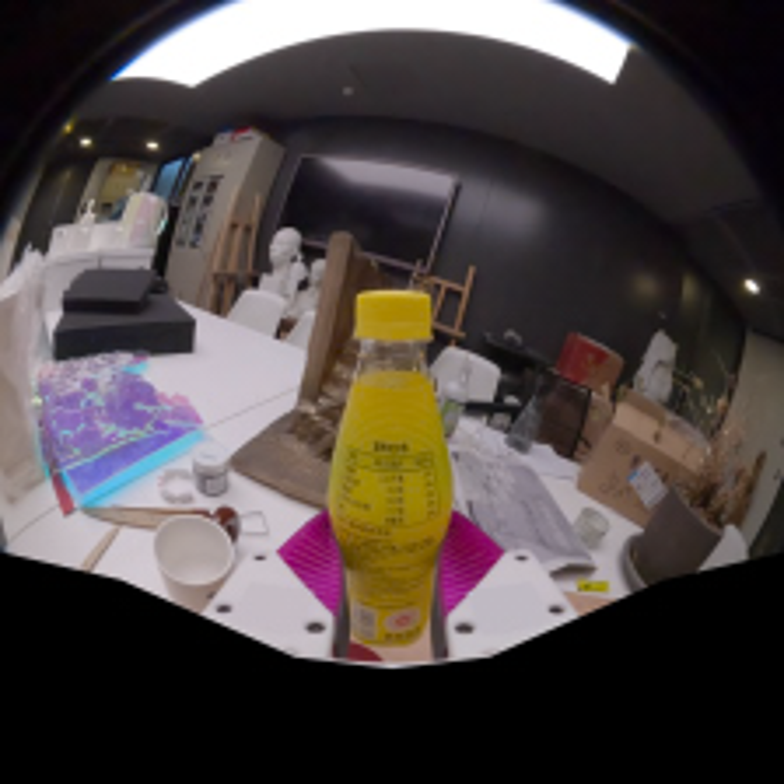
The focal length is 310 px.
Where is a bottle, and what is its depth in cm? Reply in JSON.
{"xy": [390, 477], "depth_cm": 10.6}
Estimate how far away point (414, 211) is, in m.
2.11
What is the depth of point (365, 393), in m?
0.11
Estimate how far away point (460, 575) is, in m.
0.09
